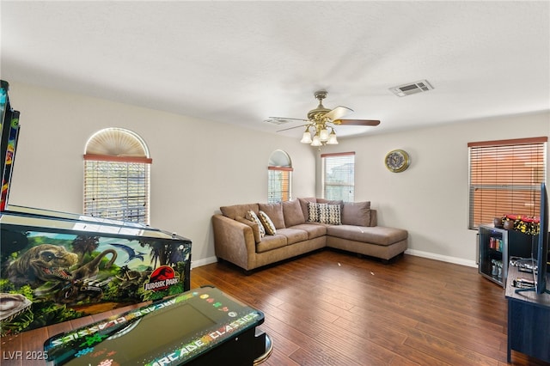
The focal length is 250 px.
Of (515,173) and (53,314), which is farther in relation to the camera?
(515,173)

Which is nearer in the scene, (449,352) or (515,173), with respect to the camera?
(449,352)

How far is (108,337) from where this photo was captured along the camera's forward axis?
3.07 ft

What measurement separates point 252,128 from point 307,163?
1917 millimetres

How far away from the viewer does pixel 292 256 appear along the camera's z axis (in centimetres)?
430

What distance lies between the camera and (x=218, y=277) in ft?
11.9

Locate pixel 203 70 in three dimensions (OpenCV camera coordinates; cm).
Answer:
(-66, -104, 233)

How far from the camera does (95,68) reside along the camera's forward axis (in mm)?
2293

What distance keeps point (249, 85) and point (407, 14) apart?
1557 mm

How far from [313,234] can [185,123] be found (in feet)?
9.52

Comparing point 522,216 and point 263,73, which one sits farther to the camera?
point 522,216

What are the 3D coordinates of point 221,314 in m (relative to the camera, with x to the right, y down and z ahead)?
(-0.24, 0.58, 1.12)

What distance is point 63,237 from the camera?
1122mm

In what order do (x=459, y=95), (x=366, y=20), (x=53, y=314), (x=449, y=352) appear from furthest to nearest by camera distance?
(x=459, y=95), (x=449, y=352), (x=366, y=20), (x=53, y=314)

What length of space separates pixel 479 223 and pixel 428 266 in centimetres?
110

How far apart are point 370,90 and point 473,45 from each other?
99 cm

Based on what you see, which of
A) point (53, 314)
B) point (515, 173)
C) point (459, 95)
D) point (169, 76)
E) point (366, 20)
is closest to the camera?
point (53, 314)

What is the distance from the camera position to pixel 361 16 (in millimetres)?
1558

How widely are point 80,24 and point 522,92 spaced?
415 centimetres

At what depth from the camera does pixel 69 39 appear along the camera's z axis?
1.83 metres

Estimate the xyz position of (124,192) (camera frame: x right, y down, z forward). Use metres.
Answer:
(-2.04, 0.13, 3.42)

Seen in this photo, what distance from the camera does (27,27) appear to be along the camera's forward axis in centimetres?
169

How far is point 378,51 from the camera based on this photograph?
1.94 metres
